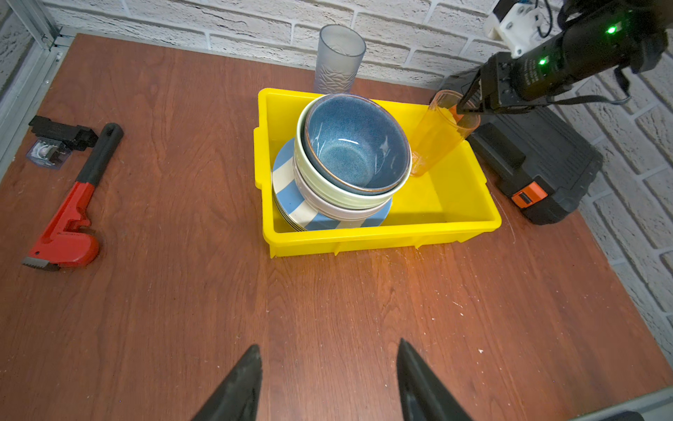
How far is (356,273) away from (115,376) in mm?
322

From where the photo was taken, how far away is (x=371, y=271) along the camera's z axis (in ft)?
1.297

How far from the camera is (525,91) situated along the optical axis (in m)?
0.323

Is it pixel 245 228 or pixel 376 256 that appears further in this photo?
pixel 376 256

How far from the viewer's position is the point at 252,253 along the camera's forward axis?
360mm

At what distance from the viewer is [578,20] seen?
0.269 meters

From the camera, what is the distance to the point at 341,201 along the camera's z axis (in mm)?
282

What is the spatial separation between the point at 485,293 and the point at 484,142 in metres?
0.319

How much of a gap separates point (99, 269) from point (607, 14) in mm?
639

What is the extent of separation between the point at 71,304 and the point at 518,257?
28.89 inches

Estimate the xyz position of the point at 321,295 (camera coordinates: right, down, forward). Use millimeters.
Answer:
(-14, 110, 360)

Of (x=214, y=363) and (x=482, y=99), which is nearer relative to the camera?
(x=214, y=363)

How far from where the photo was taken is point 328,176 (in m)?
0.271

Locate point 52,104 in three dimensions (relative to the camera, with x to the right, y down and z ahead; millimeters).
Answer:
(-451, -173, 381)

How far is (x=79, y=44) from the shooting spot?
1.457 ft

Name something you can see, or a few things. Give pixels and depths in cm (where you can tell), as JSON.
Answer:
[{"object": "blue-white striped plate", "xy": [291, 196], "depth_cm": 35.2}, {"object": "red pipe wrench", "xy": [73, 218], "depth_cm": 30.2}, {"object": "blue bowl", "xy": [353, 146], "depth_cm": 36.2}, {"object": "pale green bowl", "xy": [328, 186], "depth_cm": 27.1}, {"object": "grey clear tumbler", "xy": [338, 58]}, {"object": "clear orange-tinted tumbler", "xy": [436, 142]}]

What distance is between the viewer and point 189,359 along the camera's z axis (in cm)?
28.9

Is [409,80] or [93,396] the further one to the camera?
[409,80]
